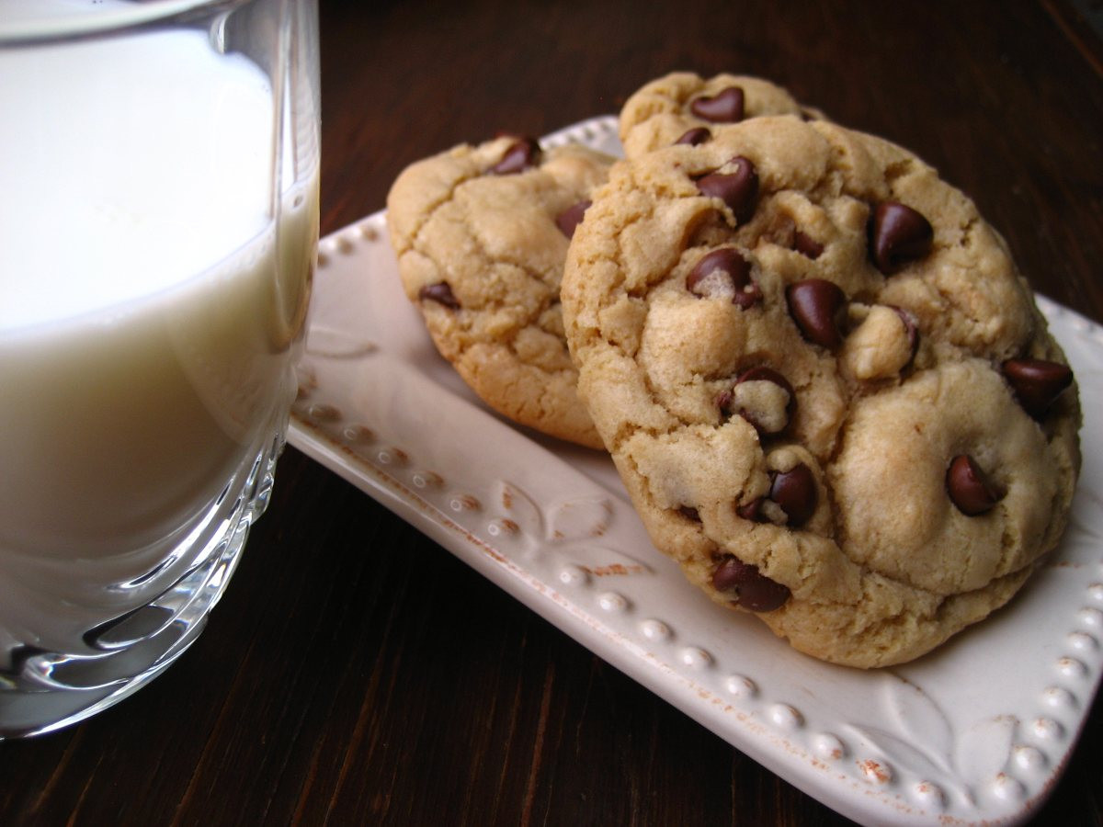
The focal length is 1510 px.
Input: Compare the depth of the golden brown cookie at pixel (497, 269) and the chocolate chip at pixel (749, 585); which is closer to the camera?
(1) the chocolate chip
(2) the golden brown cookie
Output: 1
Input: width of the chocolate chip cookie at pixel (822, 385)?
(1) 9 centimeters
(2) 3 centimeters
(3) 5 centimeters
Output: 1
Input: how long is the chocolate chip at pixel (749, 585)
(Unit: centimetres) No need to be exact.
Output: 1 centimeter
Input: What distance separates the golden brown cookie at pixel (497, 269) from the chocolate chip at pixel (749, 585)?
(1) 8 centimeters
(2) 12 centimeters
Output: 1
